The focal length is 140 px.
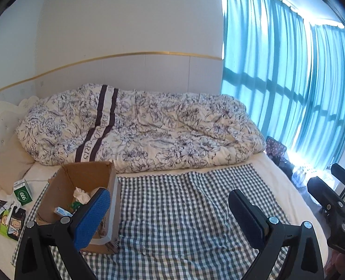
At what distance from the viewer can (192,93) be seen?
3.193ft

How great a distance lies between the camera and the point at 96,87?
83.7cm

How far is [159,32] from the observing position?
3.246 feet

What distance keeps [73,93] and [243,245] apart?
1.223 meters

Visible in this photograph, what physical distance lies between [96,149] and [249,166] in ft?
2.509

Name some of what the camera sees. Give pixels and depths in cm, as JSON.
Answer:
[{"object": "checked cloth", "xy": [186, 211], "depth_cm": 44.9}]

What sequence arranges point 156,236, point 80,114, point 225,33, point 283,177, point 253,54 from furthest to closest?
point 253,54
point 225,33
point 80,114
point 283,177
point 156,236

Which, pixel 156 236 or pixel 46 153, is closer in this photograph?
pixel 156 236

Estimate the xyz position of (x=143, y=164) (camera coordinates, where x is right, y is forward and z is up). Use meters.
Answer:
(-0.126, 0.601, -0.104)

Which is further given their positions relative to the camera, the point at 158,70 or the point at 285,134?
the point at 285,134

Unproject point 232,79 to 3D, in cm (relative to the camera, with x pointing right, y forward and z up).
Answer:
(61.5, 130.0, 63.1)

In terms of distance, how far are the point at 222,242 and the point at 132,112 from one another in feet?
2.843

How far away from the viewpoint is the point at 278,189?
48.7 centimetres

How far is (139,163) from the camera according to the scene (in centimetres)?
60.0

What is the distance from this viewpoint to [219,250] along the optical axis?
0.999ft

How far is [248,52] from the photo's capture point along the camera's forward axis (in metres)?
1.159

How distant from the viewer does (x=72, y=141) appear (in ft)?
2.124

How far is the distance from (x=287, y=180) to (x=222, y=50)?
47.13 inches
